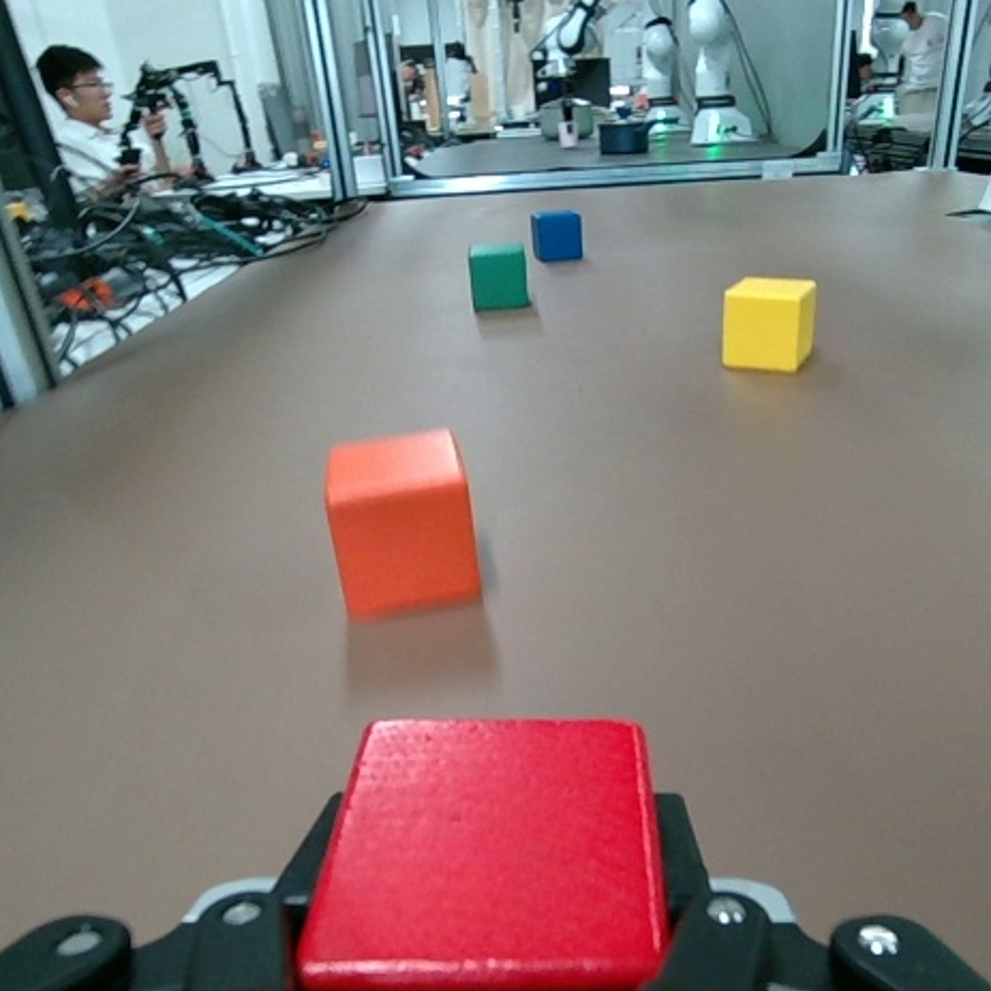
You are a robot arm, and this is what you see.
> How wide should I open the fingers to get around the green block near [495, 262]? Report lengths in cm. No need to be exact.
I'd put it at 5 cm.
